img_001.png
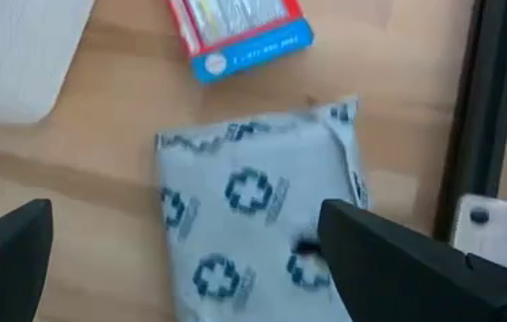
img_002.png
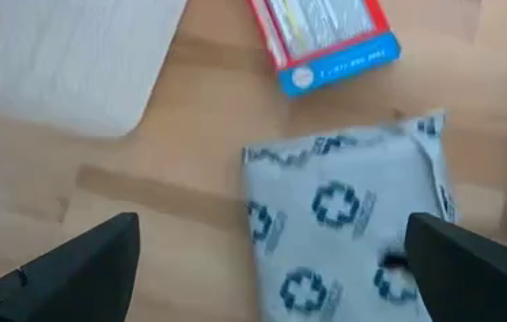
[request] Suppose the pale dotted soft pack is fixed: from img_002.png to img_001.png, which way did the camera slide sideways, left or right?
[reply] right
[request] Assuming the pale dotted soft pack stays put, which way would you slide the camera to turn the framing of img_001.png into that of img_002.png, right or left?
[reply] left
